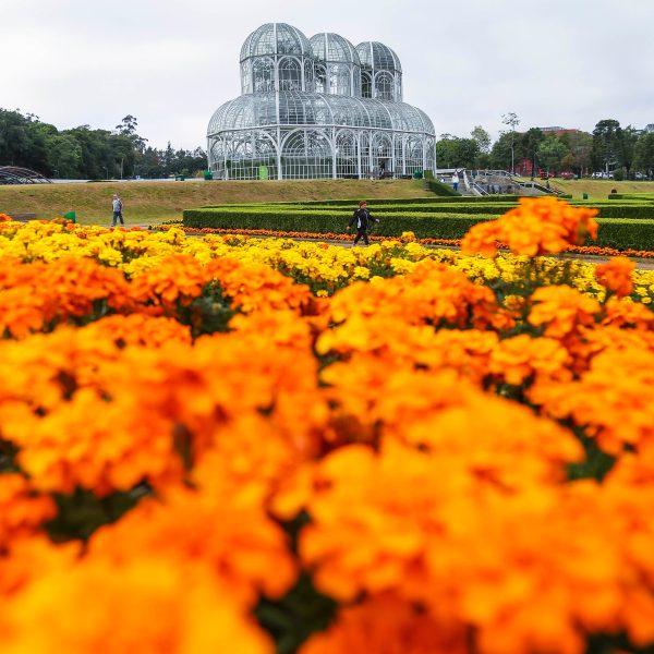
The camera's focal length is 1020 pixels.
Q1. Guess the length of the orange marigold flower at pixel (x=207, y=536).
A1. 2.6 in

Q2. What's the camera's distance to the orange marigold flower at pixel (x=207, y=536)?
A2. 13.8 in

